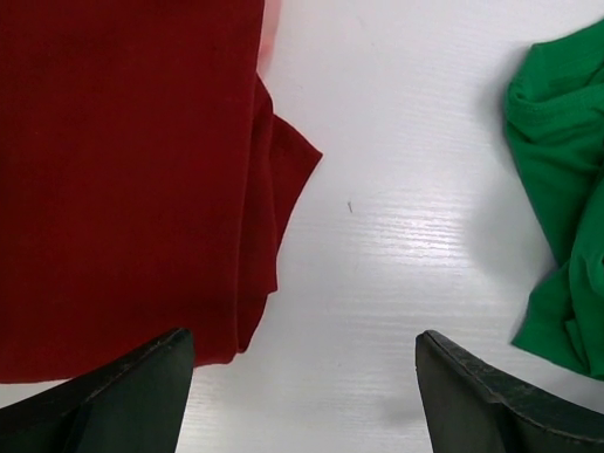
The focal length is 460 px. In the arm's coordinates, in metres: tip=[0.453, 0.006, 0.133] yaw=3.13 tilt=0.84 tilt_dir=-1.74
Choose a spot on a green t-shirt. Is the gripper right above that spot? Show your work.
Green t-shirt: at (598, 111)
Spot straight below the gripper: (278, 303)
Error right in the image ~ 0.187 m
Error up in the image ~ 0.110 m
Image right, in the arm's axes = (cos(yaw), sin(yaw)) = (cos(3.13), sin(3.13)) = (-1.000, 0.012)
Image up, in the arm's axes = (-sin(yaw), cos(yaw)) = (-0.012, -1.000)
Move = error right * image right + error up * image up = 0.187 * (-1.000, 0.012) + 0.110 * (-0.012, -1.000) = (-0.188, -0.108) m
Target = tip + move = (0.453, 0.006) + (-0.188, -0.108) = (0.265, -0.102) m
Length of the move = sqrt((-0.188)**2 + (-0.108)**2) = 0.217 m
Lined up (within 0.02 m)? 0.217 >= 0.02, so no
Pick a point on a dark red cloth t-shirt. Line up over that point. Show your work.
Dark red cloth t-shirt: at (125, 172)
Spot straight below the gripper: (278, 303)
Error right in the image ~ -0.067 m
Error up in the image ~ 0.062 m
Image right, in the arm's axes = (cos(yaw), sin(yaw)) = (cos(3.13), sin(3.13)) = (-1.000, 0.012)
Image up, in the arm's axes = (-sin(yaw), cos(yaw)) = (-0.012, -1.000)
Move = error right * image right + error up * image up = -0.067 * (-1.000, 0.012) + 0.062 * (-0.012, -1.000) = (0.066, -0.063) m
Target = tip + move = (0.453, 0.006) + (0.066, -0.063) = (0.519, -0.057) m
Length of the move = sqrt(0.066**2 + (-0.063)**2) = 0.091 m
Already lined up (within 0.02 m)? 0.091 >= 0.02, so no
